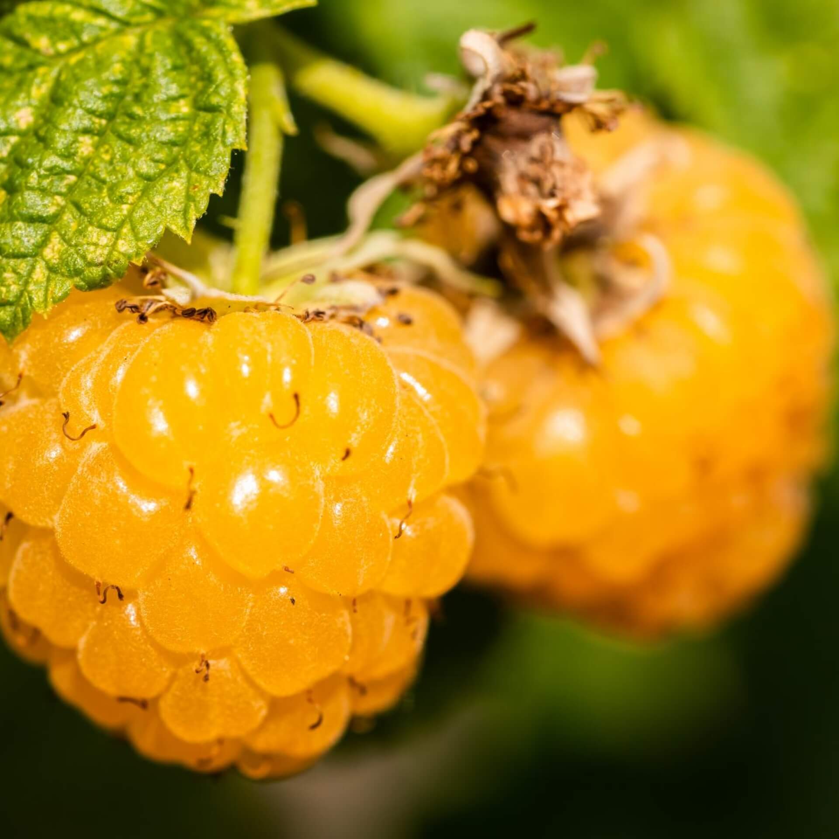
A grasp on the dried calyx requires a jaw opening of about 0.009 m.
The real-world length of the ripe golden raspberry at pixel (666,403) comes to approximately 0.019 m.
